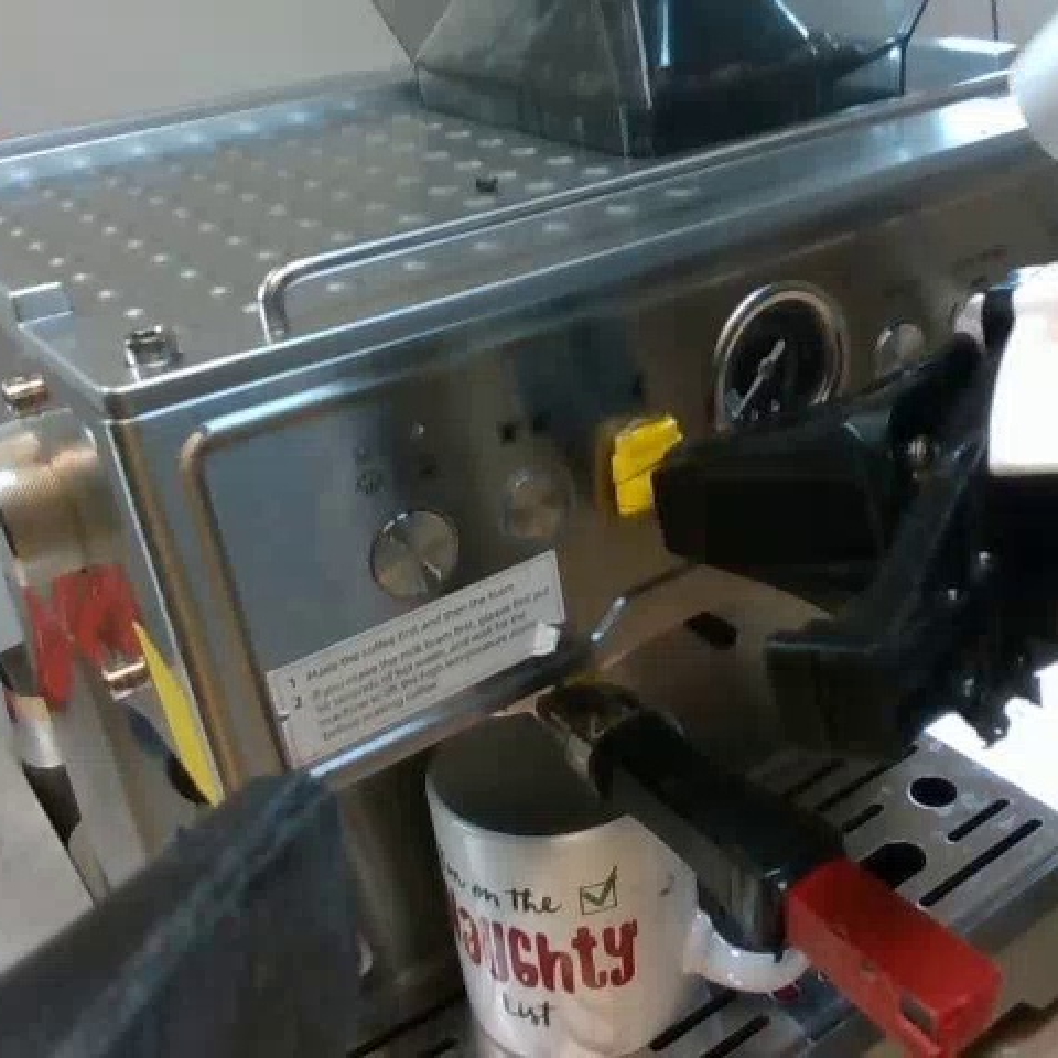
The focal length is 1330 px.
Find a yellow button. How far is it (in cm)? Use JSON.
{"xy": [640, 459], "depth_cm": 30.5}
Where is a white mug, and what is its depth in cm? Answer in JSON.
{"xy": [543, 929], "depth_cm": 40.2}
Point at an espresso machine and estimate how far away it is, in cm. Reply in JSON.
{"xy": [300, 285], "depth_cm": 26.1}
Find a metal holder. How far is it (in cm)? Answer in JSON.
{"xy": [591, 717], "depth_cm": 35.8}
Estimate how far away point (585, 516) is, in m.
0.305
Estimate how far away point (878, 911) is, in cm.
28.9
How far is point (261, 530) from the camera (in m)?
0.252
